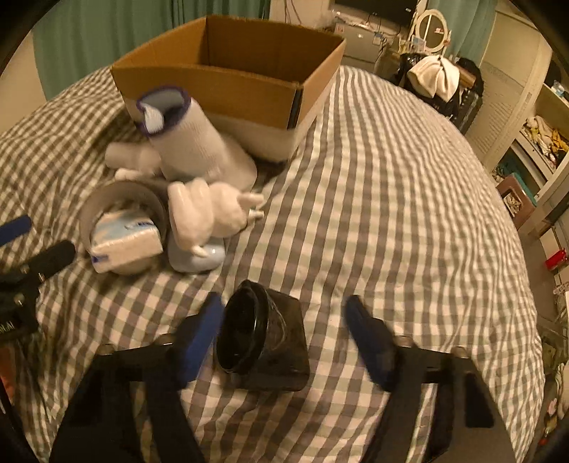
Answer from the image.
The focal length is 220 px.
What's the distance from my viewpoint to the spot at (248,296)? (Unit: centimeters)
12.8 cm.
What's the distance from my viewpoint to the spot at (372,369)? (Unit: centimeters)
7.3 cm.
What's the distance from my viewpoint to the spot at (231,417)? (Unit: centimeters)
11.1 cm.
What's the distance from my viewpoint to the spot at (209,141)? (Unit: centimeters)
13.9 cm.
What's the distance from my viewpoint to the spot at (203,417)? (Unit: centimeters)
10.4 cm.
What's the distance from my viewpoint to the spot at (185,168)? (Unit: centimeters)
14.2 cm.
